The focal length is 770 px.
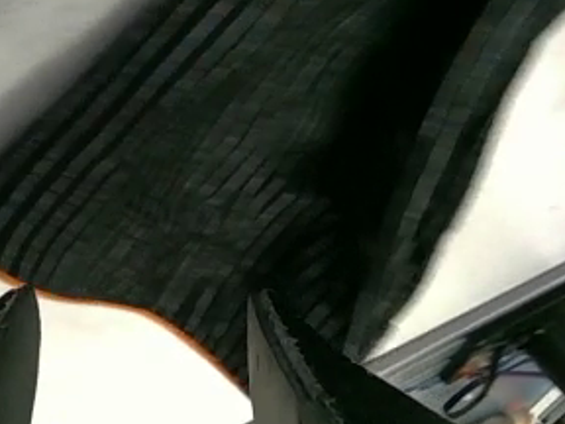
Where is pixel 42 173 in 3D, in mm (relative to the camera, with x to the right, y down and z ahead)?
(-54, -9, 169)

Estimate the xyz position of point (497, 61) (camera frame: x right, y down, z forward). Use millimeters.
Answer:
(53, -38, 204)

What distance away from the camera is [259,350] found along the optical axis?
129 mm

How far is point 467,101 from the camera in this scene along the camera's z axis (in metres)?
0.205

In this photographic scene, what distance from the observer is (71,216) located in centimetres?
18.0

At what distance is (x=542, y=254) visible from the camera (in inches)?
20.13

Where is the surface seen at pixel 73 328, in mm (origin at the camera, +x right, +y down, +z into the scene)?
(-65, 37, 236)

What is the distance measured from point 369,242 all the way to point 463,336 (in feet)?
1.176

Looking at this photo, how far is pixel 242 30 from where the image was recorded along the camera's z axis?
172 millimetres

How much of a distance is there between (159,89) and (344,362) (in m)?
0.088

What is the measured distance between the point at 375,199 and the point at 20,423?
0.125 m

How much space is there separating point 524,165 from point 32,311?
0.283 metres

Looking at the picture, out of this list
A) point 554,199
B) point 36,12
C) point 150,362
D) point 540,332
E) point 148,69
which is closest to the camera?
point 36,12

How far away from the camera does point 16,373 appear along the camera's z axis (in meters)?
0.121

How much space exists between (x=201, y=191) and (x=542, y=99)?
179 millimetres

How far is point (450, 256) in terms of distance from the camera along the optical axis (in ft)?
1.324

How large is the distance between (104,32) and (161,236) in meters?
0.063

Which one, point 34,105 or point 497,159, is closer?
point 34,105

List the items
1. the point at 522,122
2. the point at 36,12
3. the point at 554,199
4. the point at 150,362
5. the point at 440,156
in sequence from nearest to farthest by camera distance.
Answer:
1. the point at 36,12
2. the point at 440,156
3. the point at 150,362
4. the point at 522,122
5. the point at 554,199

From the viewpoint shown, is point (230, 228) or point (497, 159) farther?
point (497, 159)

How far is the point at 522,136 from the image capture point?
13.44 inches

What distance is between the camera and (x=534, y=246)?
48.5 centimetres
